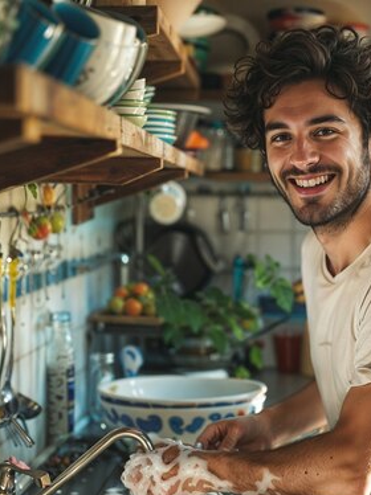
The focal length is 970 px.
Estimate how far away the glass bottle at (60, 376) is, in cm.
247.5
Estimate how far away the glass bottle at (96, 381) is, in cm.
282.2
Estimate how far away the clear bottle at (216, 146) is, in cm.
388.3
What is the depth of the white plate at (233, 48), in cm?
400.8
